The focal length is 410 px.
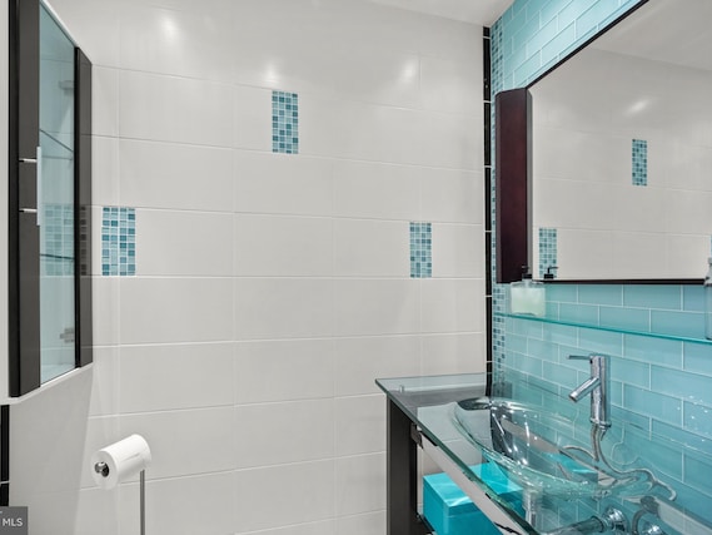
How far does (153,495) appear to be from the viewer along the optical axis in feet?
4.72

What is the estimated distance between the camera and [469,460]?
0.91 metres

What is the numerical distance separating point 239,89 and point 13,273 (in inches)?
38.9

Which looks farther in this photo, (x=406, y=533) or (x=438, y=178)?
(x=438, y=178)

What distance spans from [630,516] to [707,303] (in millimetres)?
582

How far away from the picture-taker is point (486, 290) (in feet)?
6.15

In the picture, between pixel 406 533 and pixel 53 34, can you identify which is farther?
pixel 406 533

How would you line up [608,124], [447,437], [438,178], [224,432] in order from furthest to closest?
1. [438,178]
2. [224,432]
3. [608,124]
4. [447,437]

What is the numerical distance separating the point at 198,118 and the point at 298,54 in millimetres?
480

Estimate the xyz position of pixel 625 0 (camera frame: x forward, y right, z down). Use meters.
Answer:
(1.23, 0.79, -0.79)

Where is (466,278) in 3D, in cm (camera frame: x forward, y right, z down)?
(185, 49, 5)

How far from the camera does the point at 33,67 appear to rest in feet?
3.37

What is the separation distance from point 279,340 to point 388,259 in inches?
22.0

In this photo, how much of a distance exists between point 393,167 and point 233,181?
666 millimetres

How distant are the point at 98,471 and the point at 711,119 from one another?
191cm

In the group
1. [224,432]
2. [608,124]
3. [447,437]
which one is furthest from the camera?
[224,432]

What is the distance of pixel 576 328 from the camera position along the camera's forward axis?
4.74ft

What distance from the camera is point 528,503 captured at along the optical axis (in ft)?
2.41

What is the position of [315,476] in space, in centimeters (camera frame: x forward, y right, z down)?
(163, -16, 84)

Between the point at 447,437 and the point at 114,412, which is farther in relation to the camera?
the point at 114,412

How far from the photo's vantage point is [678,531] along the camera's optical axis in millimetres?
658

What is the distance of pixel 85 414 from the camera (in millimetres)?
1377

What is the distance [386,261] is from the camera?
1.73 m
